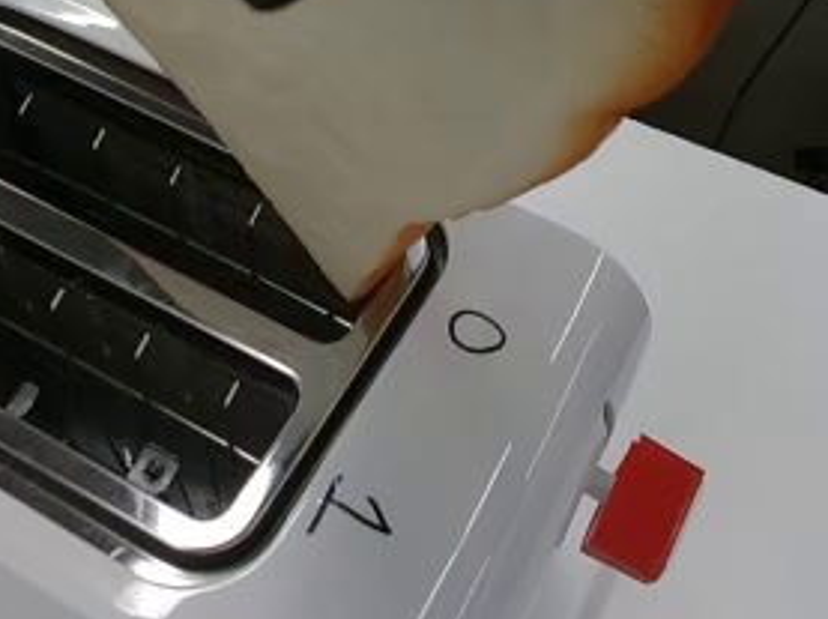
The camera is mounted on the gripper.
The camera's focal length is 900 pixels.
Question: Let me know the depth of the red lever at pixel (638, 527). Round it.
Answer: 9 in

Question: 2 in wide hole, the red lever at pixel (638, 527) pass or not
Answer: yes

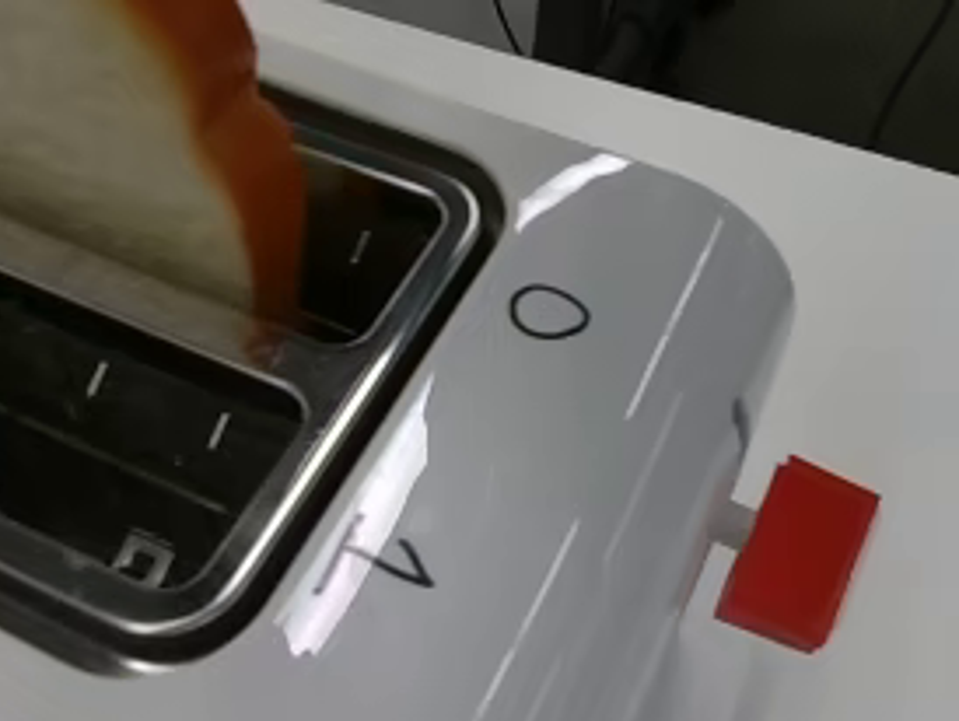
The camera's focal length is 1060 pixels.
Question: Let me know the depth of the red lever at pixel (789, 579). Round it.
Answer: 8 in

